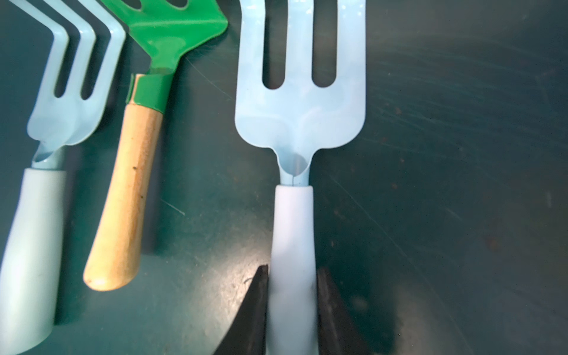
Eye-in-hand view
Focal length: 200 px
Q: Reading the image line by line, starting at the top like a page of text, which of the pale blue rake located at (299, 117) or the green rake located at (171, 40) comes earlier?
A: the green rake
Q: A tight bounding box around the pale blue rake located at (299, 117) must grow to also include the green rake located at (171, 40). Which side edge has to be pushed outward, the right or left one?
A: left
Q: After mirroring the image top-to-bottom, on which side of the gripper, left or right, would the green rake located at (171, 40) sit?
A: left
